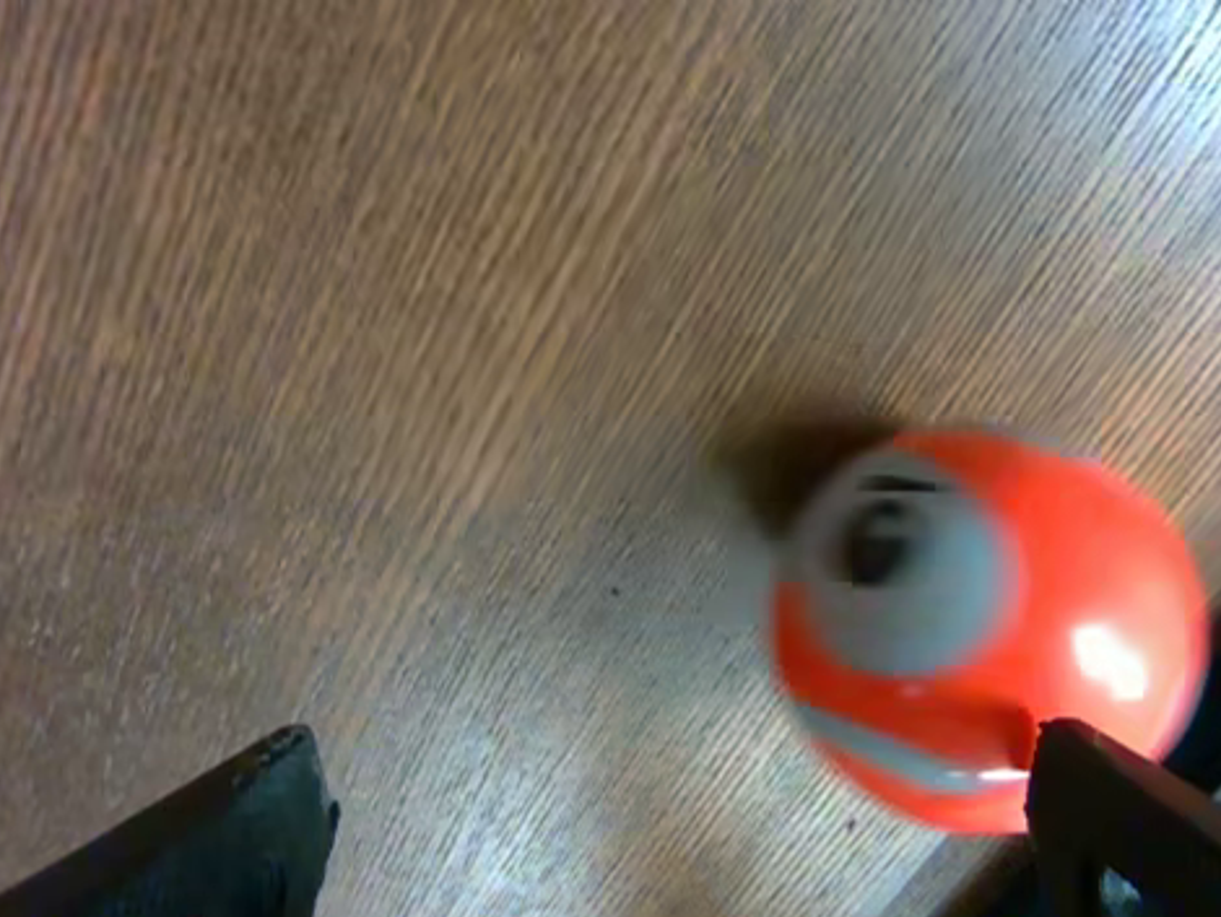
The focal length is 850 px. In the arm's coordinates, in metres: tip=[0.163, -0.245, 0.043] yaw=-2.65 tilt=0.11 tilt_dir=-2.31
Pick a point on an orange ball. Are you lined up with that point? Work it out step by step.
Orange ball: at (988, 601)
Where the gripper would land: (652, 537)
Error right in the picture: about 0.040 m
Error up in the picture: about 0.011 m, ignoring height (the point only appears below the landing spot because of the viewpoint)
Picture right, in the arm's axes = (cos(yaw), sin(yaw)) = (cos(-2.65), sin(-2.65)) = (-0.882, -0.472)
Picture up, in the arm's axes = (-sin(yaw), cos(yaw)) = (0.472, -0.882)
Move = error right * picture right + error up * picture up = 0.040 * (-0.882, -0.472) + 0.011 * (0.472, -0.882) = (-0.030, -0.029) m
Goal = tip + move = (0.163, -0.245) + (-0.030, -0.029) = (0.133, -0.274) m
Length of the move = sqrt((-0.030)^2 + (-0.029)^2) = 0.042 m
Lined up (within 0.02 m)? 0.042 >= 0.02, so no
